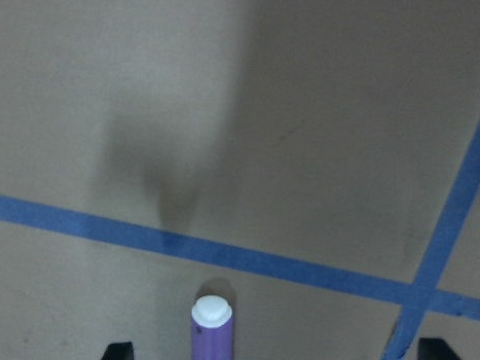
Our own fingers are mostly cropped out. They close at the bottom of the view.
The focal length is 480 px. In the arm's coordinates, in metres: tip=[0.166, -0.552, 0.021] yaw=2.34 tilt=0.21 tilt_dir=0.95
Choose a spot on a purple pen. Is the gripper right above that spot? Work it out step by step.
Purple pen: at (211, 312)
Where the gripper would land: (264, 302)
Error right in the image ≈ -0.021 m
Error up in the image ≈ 0.003 m
Image right, in the arm's axes = (cos(yaw), sin(yaw)) = (cos(2.34), sin(2.34)) = (-0.696, 0.718)
Image up, in the arm's axes = (-sin(yaw), cos(yaw)) = (-0.718, -0.696)
Move = error right × image right + error up × image up = -0.021 × (-0.696, 0.718) + 0.003 × (-0.718, -0.696) = (0.012, -0.017) m
Target = tip + move = (0.166, -0.552) + (0.012, -0.017) = (0.178, -0.569) m
Distance to move = √(0.012² + (-0.017)²) = 0.021 m
Lined up (within 0.02 m)? 0.021 ≥ 0.02, so no
